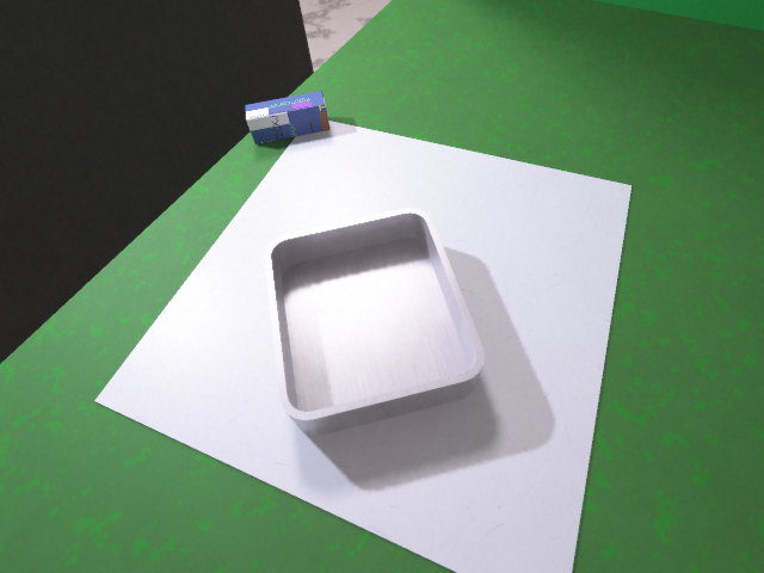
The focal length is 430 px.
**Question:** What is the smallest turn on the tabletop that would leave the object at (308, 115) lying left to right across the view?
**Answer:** approximately 13°

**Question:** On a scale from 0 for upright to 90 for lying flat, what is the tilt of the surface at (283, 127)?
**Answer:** approximately 0°

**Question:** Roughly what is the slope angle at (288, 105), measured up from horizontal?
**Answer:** approximately 1°

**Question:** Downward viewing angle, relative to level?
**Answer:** approximately 57°

